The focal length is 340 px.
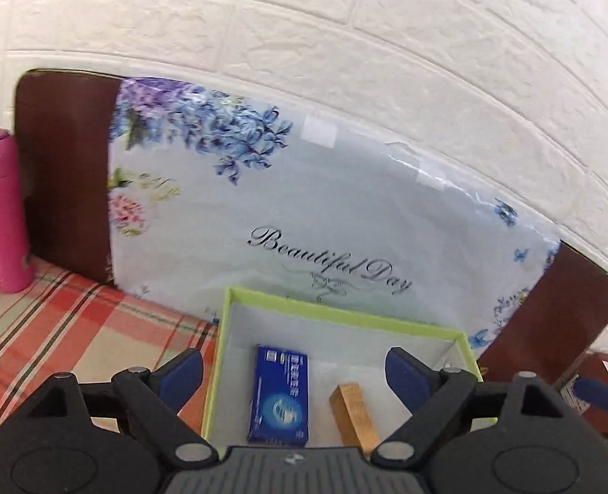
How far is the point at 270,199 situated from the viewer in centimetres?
30.9

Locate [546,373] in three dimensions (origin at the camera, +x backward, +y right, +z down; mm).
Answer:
(-422, 394, 196)

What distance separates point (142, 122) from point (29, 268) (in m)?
0.247

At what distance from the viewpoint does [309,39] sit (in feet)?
0.835

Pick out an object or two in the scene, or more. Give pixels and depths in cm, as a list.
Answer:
- blue carton [279,395]: 31.7 cm
- green-rimmed box [345,314]: 34.9 cm
- floral panel [321,215]: 31.5 cm

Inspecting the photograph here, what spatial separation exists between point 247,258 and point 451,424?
29.3cm

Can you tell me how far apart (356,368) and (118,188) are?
1.099ft

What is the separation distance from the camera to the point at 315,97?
282mm

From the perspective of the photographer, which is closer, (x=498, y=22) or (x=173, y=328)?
(x=498, y=22)

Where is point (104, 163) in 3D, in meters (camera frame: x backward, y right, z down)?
(-0.298, -0.201, -0.087)

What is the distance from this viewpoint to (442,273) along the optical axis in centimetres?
33.8

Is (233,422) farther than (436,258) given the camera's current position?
No

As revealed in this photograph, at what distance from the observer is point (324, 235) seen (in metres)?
0.324

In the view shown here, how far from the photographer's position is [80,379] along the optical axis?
0.267m

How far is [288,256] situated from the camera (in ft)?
1.114

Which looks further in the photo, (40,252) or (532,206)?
(40,252)

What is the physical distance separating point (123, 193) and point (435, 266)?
1.071 feet

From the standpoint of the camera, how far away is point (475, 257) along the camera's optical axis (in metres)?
0.326
